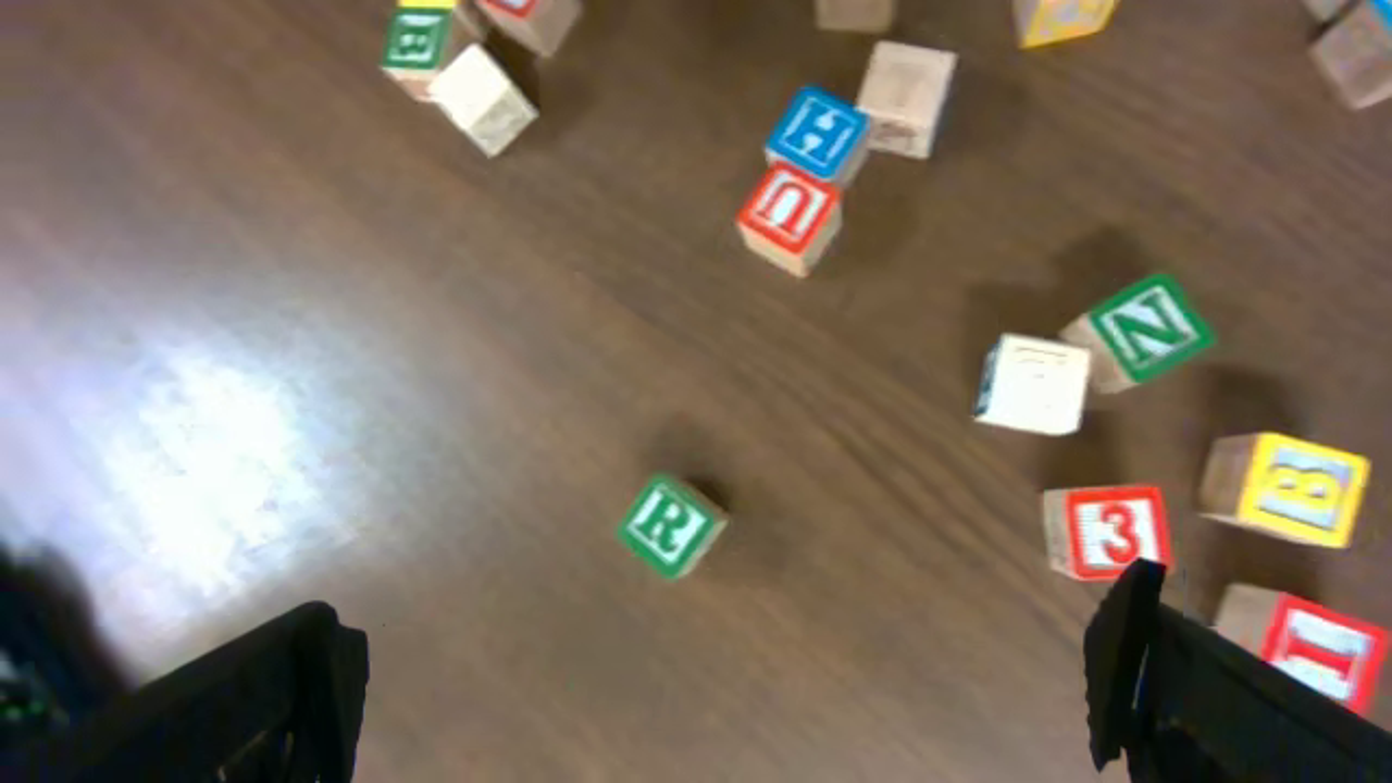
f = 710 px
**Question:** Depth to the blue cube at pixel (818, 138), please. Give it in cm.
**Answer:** 27.4 cm

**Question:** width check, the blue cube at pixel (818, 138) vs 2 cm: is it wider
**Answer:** yes

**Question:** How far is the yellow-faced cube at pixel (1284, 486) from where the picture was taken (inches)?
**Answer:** 8.9 in

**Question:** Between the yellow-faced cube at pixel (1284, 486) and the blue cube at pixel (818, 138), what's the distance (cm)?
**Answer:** 19.8 cm

